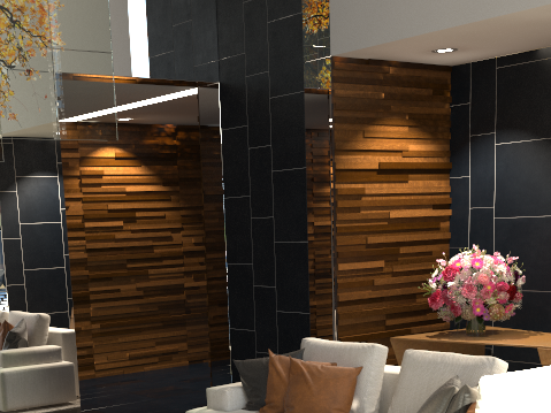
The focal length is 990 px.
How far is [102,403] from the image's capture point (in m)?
9.41

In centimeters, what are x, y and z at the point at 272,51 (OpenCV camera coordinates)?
(-4, -116, 824)

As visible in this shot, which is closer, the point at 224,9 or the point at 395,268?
the point at 395,268

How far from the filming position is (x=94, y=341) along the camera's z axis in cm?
1115

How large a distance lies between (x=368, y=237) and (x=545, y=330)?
1545mm

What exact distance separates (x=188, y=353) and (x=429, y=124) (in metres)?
4.87

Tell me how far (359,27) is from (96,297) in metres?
5.01

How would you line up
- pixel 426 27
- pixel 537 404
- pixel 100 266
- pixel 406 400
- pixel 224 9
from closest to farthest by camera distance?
pixel 537 404, pixel 406 400, pixel 426 27, pixel 224 9, pixel 100 266

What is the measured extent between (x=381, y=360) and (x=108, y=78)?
8.73ft

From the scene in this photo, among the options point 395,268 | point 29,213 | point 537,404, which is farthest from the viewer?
point 395,268

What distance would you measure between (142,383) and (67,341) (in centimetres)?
300

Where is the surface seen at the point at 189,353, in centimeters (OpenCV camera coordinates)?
(-104, 175, 1198)

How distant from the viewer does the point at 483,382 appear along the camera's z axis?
4.71 meters

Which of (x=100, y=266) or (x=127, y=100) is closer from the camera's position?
(x=127, y=100)

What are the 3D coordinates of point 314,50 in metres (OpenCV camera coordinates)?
(0.28, -1.11, 7.86)

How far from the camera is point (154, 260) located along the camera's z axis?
38.5 feet

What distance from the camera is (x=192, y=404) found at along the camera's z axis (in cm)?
916

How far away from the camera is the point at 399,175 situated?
8.13 m

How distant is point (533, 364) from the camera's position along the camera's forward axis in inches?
309

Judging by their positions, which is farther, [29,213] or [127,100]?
[127,100]

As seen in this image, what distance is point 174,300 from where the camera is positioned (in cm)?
1187

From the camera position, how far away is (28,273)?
7.54 metres

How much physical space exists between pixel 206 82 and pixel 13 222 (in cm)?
215
